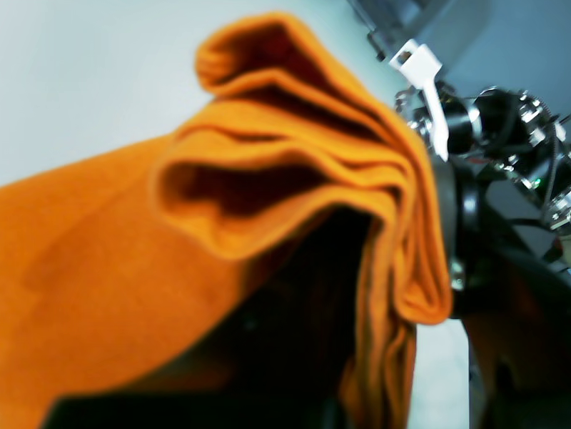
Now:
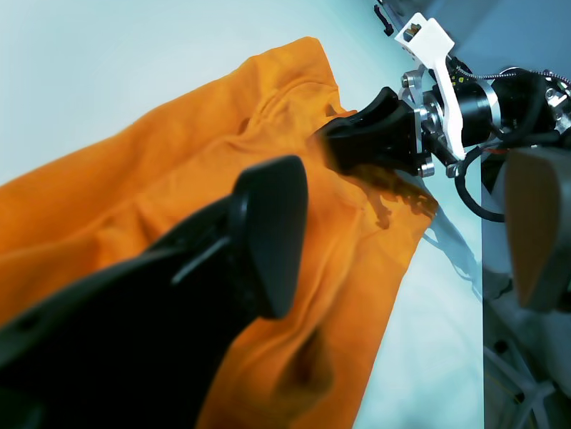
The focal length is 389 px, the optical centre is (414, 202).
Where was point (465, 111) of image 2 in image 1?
[450, 125]
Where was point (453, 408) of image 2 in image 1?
[437, 384]
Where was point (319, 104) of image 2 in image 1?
hidden
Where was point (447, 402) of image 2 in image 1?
[432, 379]
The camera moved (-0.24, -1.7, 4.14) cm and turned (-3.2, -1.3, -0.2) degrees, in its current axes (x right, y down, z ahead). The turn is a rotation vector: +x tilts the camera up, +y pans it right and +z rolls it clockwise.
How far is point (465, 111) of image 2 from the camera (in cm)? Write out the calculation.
In image 1: (450, 125)
Lens distortion: small
Corrected for the turn = (450, 125) rotated by (3.2, 1.3, 0.2) degrees = (460, 102)
Shift in y = 102 - 111 = -9 px, too small to triangulate
Estimated depth ≈ 33.3 cm
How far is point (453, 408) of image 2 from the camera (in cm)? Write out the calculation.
In image 1: (437, 384)
Lens distortion: small
Corrected for the turn = (437, 384) rotated by (3.2, 1.3, 0.2) degrees = (445, 359)
Shift in y = 359 - 408 = -49 px
Pixels from centre = 359 - 202 = 157 px
Depth = (focal length * move down - pixels from centre * move ahead) / shift = (389 * (-1.7) - 157 * 4.14) / (-49) = (-661.3 - 649.98) / (-49) = -1311.28 / (-49) = 26.8 cm
